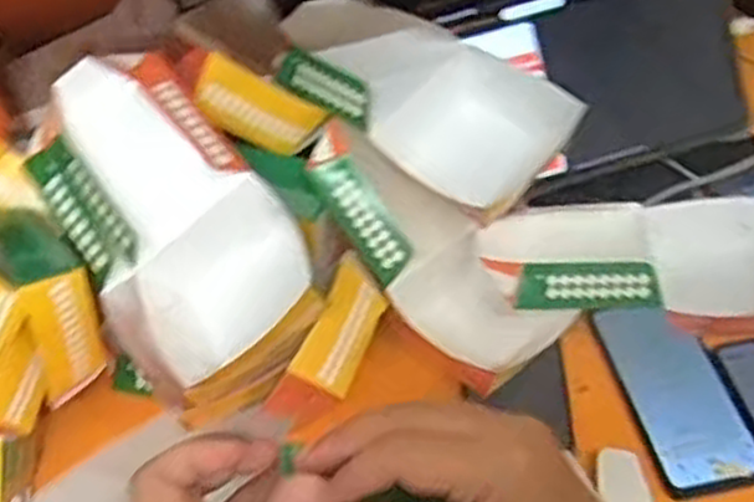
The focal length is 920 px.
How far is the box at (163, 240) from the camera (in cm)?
63.1
